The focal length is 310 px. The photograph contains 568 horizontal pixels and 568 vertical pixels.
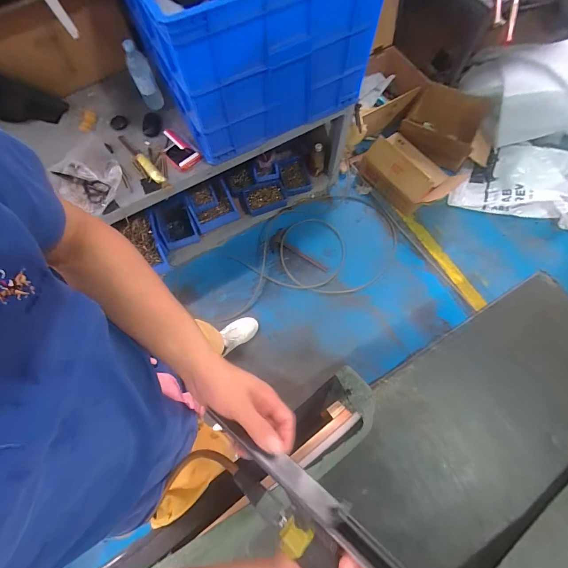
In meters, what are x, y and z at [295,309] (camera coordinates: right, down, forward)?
(0.054, 0.114, 1.394)

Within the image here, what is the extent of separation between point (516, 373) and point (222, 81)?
1.296 m

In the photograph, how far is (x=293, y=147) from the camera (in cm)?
150.6

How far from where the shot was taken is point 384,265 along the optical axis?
148.5 cm

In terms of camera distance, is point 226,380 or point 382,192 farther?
point 382,192

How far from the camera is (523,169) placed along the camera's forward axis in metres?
1.533

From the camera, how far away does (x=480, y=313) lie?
110.4 cm

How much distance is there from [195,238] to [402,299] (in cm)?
98.7

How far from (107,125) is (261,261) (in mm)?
798

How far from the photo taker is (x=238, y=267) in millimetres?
1449

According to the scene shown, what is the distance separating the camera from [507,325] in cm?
106.2

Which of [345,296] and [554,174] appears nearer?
[345,296]

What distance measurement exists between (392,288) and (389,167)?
0.620 m

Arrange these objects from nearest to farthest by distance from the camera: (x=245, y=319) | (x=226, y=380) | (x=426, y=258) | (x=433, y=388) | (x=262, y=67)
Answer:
1. (x=226, y=380)
2. (x=262, y=67)
3. (x=433, y=388)
4. (x=245, y=319)
5. (x=426, y=258)

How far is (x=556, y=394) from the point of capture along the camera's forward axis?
3.295ft

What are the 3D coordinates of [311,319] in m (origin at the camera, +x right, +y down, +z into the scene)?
(0.122, 0.158, 1.370)

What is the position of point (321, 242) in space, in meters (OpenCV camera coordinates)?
(0.188, -0.208, 1.514)

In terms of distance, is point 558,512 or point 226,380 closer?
point 226,380

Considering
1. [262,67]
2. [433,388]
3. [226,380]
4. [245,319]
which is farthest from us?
[245,319]

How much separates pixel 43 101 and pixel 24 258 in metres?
1.236

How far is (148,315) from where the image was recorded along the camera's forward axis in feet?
1.160

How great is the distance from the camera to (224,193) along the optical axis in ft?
4.863

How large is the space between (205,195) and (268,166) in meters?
0.344
